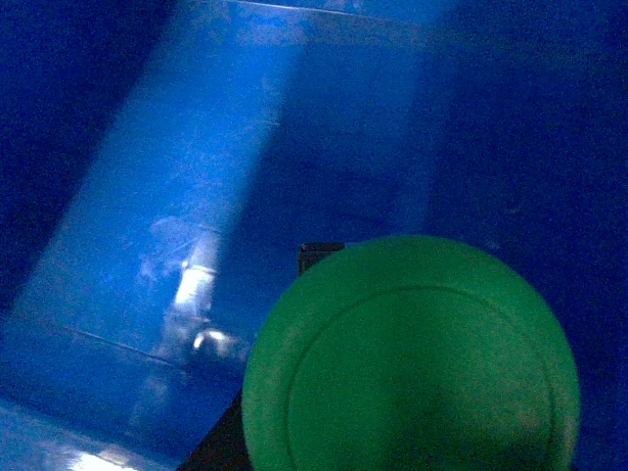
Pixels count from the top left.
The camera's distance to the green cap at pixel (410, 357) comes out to 0.060 m.
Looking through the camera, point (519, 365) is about 0.060 m away.
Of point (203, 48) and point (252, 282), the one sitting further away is point (203, 48).
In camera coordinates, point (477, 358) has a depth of 0.059 m.
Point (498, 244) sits 0.267 m from the camera.
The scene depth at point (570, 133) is 0.290 m.
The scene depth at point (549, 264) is 0.259 m.
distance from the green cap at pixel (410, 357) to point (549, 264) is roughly 0.242 m
